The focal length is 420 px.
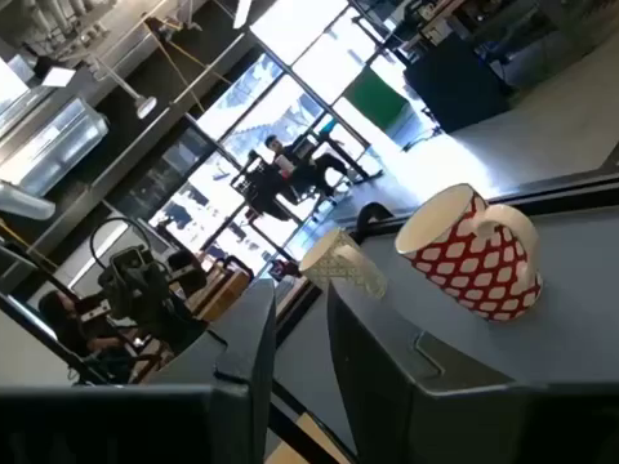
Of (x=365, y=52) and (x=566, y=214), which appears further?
(x=365, y=52)

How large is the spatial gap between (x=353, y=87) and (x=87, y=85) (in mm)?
2242

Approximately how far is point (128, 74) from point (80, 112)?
0.775 meters

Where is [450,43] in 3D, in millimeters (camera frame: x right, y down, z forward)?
(939, -1267, 2900)

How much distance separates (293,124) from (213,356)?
4.152m

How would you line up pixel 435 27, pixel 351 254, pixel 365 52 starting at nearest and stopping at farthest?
pixel 351 254 → pixel 435 27 → pixel 365 52

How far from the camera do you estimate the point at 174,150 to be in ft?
12.932

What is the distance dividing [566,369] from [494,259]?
0.093 meters

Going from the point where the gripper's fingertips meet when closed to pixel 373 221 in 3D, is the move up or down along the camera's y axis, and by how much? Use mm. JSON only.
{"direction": "up", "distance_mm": 39}

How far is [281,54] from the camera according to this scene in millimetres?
4043

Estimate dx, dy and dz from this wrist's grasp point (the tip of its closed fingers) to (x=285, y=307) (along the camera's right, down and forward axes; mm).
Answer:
(-49, 130, 716)

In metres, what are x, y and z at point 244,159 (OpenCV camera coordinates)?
(-0.633, -0.700, 4.008)

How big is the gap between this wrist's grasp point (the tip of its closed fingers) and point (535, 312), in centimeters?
32.0

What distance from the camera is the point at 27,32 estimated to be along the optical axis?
2681 millimetres

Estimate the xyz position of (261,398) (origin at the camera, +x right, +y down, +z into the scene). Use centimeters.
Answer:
(-0.8, 2.7, 6.8)

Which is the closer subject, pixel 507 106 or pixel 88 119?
pixel 507 106

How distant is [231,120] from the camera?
13.155 ft

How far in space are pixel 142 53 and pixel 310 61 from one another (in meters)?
1.601

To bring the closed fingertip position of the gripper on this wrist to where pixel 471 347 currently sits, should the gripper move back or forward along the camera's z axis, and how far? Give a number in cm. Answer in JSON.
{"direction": "forward", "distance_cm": 28.1}

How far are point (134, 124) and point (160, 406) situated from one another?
4312mm

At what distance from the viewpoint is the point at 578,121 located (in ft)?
7.343

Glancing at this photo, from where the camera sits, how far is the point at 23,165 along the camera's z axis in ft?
10.379

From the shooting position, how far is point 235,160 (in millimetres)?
3990

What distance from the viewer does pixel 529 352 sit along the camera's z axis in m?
0.339

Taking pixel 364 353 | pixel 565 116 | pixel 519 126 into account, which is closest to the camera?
pixel 364 353

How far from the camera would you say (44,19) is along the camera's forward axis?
270.2cm

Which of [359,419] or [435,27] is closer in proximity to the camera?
[359,419]
